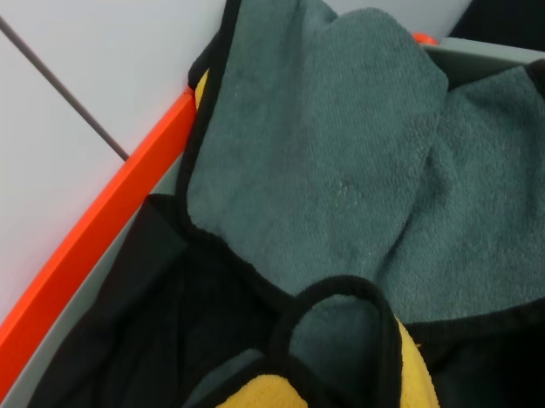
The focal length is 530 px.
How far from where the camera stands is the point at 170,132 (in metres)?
0.321

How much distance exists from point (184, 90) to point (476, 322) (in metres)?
0.209

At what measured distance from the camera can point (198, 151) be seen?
1.044 feet

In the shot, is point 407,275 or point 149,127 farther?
point 149,127

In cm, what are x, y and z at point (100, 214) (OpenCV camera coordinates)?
(-9.8, 0.6, 30.3)

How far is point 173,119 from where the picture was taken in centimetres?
31.9

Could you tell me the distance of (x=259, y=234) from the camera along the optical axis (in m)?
0.282

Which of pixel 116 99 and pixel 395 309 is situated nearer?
pixel 395 309

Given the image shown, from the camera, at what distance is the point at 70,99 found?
0.277m

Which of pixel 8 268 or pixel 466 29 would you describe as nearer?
pixel 8 268

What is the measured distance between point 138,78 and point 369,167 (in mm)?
142

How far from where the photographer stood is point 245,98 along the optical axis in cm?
31.5

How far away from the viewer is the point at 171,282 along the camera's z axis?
326 millimetres

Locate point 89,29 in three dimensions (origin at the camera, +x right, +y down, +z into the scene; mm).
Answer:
(-93, -89, 271)

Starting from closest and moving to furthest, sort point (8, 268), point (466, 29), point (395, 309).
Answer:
point (395, 309), point (8, 268), point (466, 29)

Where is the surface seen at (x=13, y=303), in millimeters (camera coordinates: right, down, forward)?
(-140, 54, 288)

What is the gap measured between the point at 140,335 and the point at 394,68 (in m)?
0.204

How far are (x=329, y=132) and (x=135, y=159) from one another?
123mm

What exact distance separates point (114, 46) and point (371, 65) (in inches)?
5.33

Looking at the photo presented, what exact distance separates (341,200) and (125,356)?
0.160 meters

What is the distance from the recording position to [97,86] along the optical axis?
0.935ft

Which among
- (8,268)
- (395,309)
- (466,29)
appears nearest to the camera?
(395,309)

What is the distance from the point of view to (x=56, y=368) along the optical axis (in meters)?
0.292
